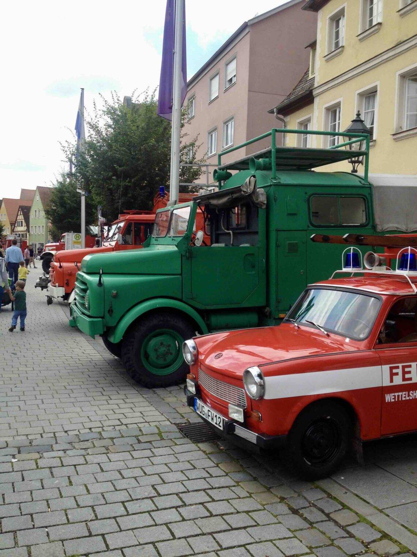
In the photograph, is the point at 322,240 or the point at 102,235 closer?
the point at 322,240

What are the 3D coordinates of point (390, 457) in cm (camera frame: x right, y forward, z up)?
(160, 473, -156)

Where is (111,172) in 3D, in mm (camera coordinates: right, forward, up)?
(-3440, 19109, 3738)

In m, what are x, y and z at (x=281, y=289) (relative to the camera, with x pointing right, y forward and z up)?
(0.99, 7.25, -0.15)

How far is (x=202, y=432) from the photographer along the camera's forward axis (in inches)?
209

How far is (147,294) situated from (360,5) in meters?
12.3

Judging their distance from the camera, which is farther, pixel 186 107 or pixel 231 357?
pixel 186 107

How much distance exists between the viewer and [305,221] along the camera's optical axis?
733cm

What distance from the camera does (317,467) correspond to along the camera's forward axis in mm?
4160

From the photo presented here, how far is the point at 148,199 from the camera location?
1958 centimetres

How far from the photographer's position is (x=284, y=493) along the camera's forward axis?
4031 millimetres

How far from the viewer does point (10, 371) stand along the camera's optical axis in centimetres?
777

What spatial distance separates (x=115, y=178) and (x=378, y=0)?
9.90m

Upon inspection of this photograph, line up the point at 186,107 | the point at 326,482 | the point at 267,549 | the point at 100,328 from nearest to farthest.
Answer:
the point at 267,549 → the point at 326,482 → the point at 100,328 → the point at 186,107

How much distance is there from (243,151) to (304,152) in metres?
15.6

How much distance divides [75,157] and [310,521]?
20991mm

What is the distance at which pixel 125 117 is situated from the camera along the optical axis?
64.2 ft

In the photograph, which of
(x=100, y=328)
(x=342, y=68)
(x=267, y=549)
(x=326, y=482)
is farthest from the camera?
(x=342, y=68)

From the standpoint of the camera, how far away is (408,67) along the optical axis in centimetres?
1310

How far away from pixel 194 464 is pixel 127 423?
1259 millimetres

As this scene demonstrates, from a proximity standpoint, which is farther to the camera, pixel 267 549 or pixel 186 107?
pixel 186 107

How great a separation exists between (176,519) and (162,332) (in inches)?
139

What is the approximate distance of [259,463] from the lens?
461 centimetres
